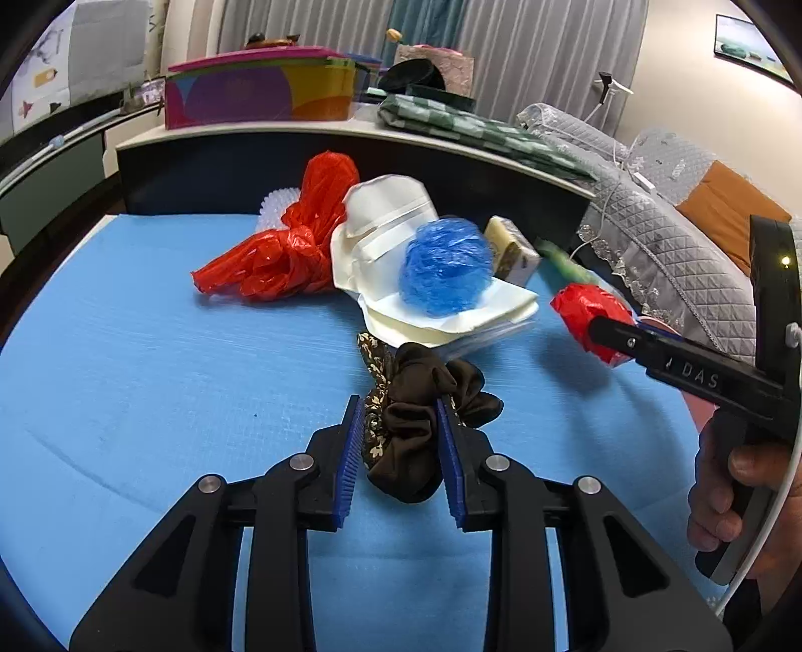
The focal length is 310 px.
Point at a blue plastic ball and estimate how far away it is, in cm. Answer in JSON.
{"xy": [446, 271], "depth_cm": 17.0}
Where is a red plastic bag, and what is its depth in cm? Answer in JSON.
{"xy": [286, 251], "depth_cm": 18.9}
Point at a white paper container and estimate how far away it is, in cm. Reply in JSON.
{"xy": [381, 226], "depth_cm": 18.6}
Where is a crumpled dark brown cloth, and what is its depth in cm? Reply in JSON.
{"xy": [416, 401], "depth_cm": 12.4}
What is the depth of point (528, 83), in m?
1.467
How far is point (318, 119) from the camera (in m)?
0.262
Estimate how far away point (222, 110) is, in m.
0.236
